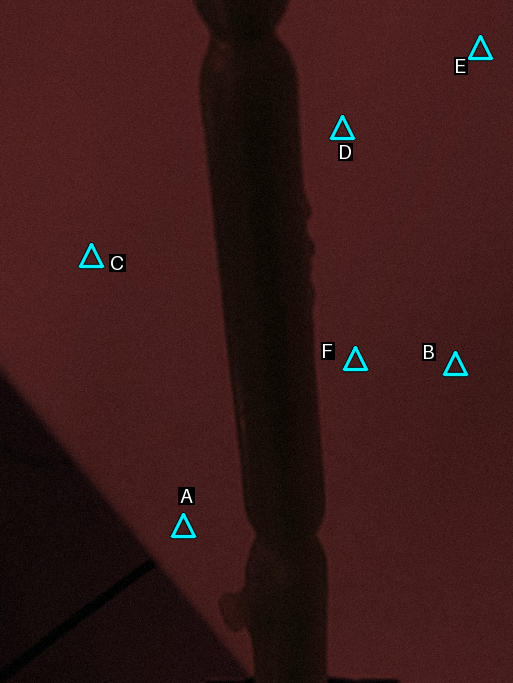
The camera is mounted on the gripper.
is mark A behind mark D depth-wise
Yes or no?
yes
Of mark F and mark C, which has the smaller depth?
mark F
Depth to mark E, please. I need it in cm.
around 28.4 centimetres
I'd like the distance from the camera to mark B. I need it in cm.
around 30.9 centimetres
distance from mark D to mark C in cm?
around 17.2 centimetres
